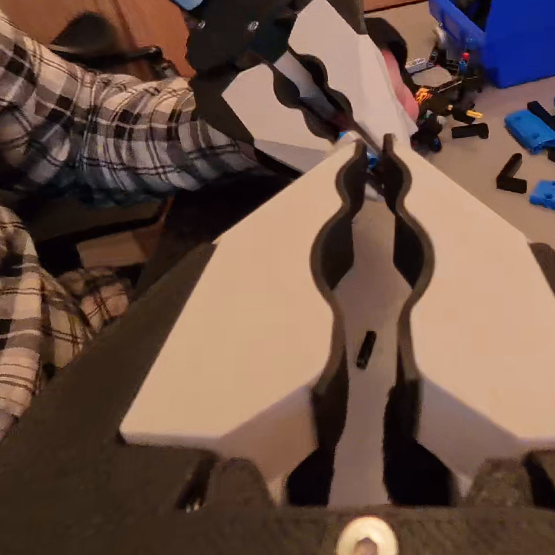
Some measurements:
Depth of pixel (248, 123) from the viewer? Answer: About 21.5 cm.
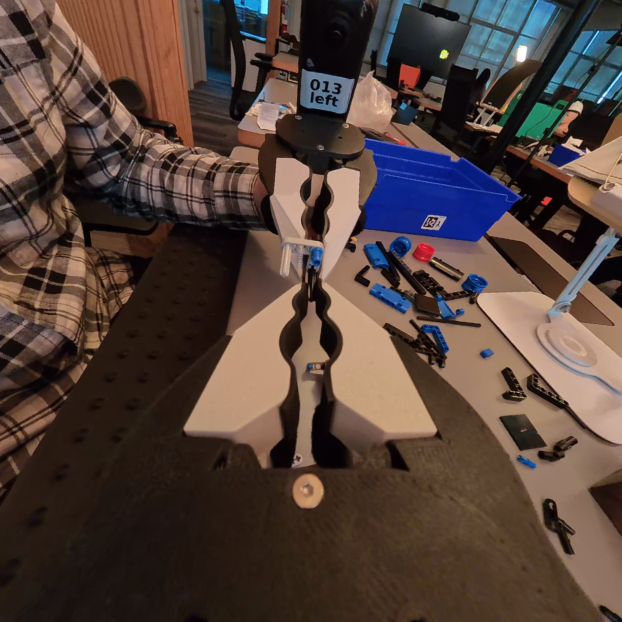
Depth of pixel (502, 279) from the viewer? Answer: About 46.8 cm.
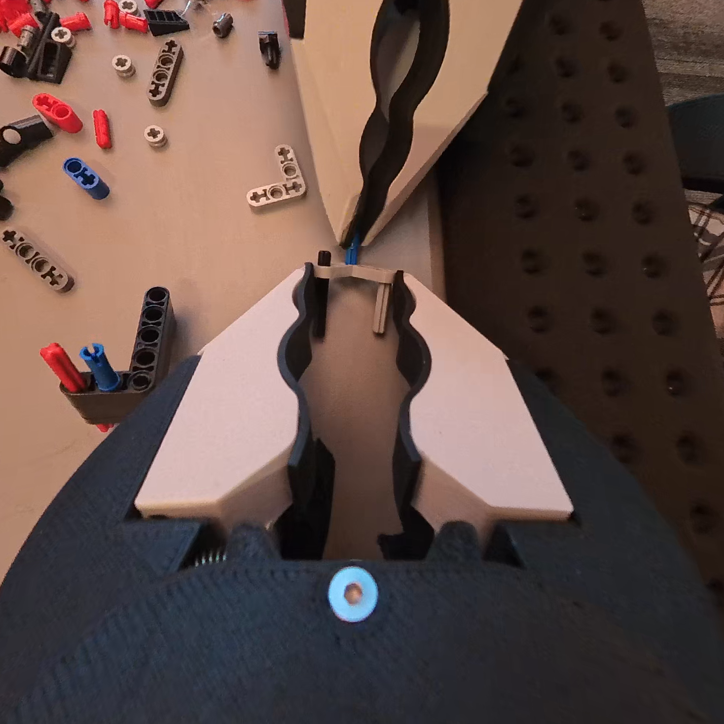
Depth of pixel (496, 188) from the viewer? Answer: About 14.3 cm.
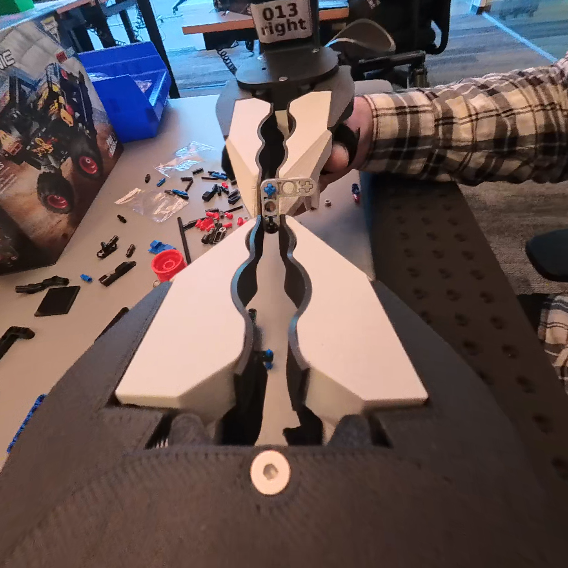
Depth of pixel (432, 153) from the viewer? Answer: About 29.9 cm.
